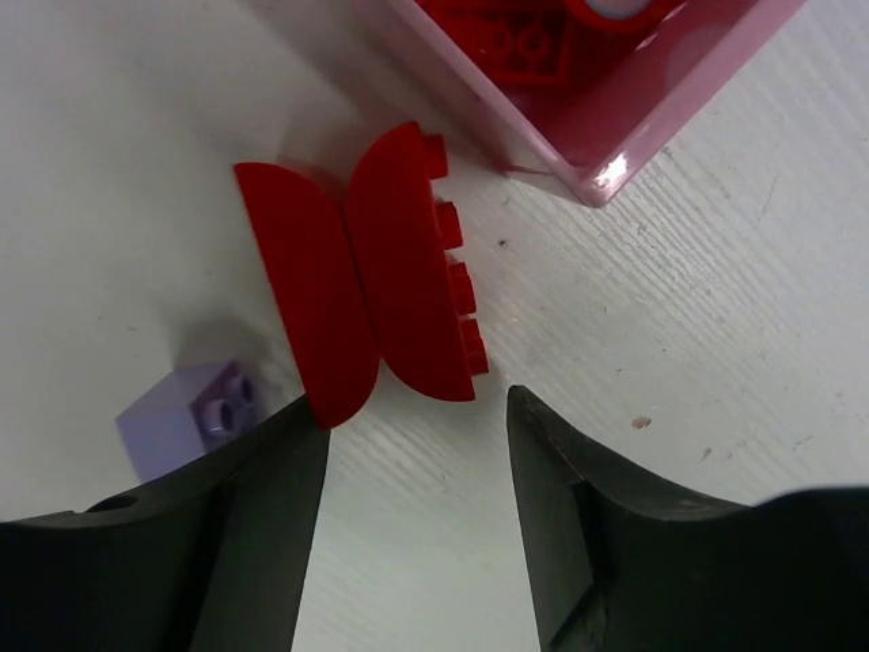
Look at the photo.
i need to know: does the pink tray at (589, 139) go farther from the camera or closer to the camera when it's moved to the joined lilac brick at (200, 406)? farther
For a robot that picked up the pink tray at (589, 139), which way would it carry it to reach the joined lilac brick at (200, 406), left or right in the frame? left
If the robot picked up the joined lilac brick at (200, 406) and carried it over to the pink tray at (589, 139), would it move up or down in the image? up
